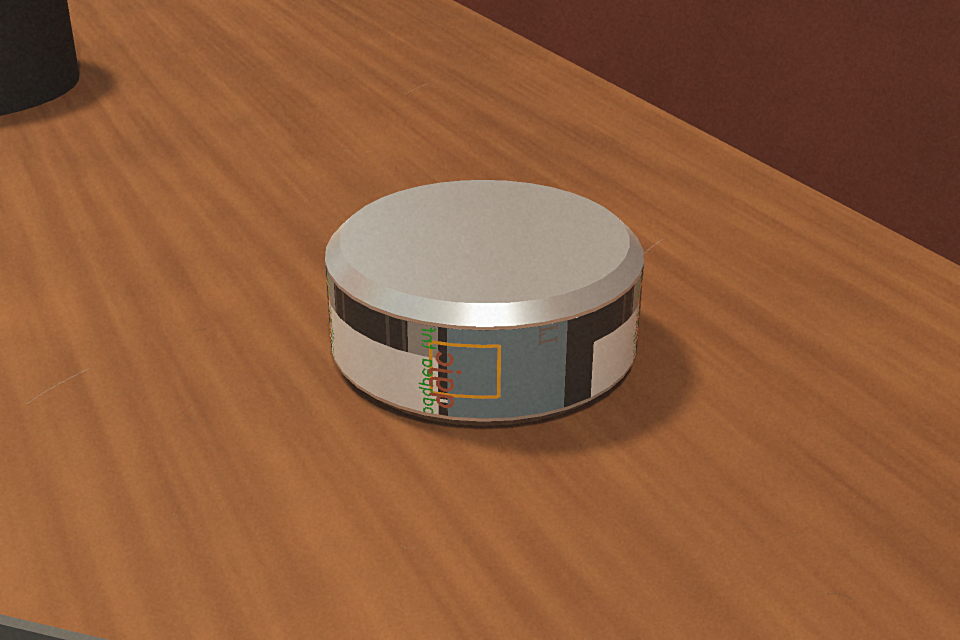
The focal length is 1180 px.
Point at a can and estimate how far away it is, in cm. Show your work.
Pixel: (484, 301)
Endpoints: (327, 303), (640, 303)
Size in the image = 640 - 327 = 313 px
Physical size ≈ 8.1 cm
Depth = focal length · physical size / size in the image = 1180 · 8.1 / 313 = 30.5 cm
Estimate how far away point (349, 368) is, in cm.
30.7
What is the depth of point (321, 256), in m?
0.38
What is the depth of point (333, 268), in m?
0.30
